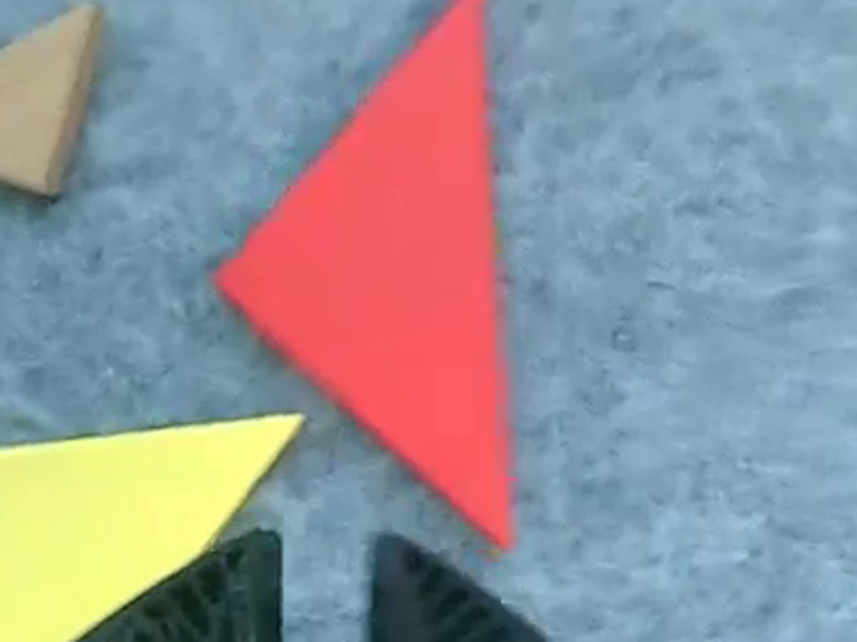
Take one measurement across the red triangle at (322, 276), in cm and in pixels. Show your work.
Actual size ≈ 4.7 cm
Edge pixels: (216, 283), (494, 266)
Size in pixels = √((494 − 216)² + (283 − 266)²) = 279 px
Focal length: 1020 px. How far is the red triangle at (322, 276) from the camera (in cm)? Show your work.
Depth = focal length × actual size / size in pixels = 1020 × 4.7 / 279 = 17.2 cm
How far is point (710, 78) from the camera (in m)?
0.17
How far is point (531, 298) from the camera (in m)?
0.18
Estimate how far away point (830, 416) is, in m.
0.17
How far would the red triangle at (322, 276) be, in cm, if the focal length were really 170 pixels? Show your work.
Depth = focal length × actual size / size in pixels = 170 × 4.7 / 279 = 2.9 cm
